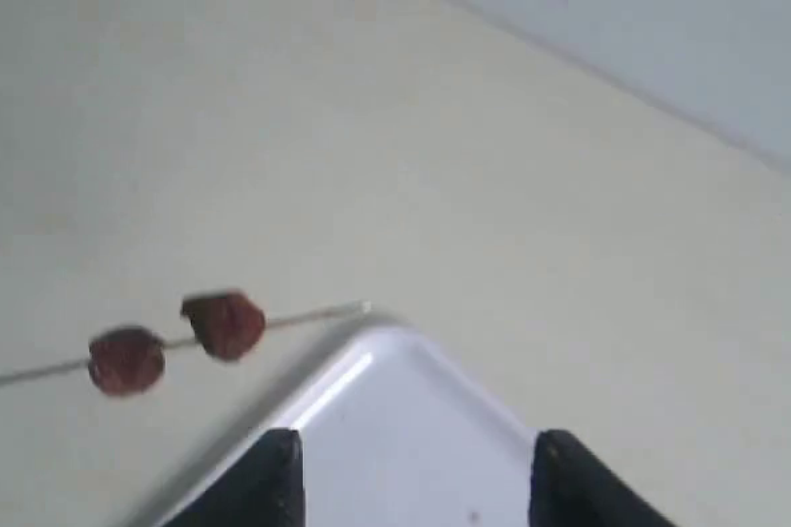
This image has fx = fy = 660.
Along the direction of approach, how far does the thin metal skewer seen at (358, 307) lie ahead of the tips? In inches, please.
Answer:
9.8 inches.
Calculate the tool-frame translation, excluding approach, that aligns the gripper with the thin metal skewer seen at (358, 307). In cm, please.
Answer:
Left: 3.0 centimeters, then down: 6.7 centimeters.
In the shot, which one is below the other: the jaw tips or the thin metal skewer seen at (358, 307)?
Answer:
The jaw tips.
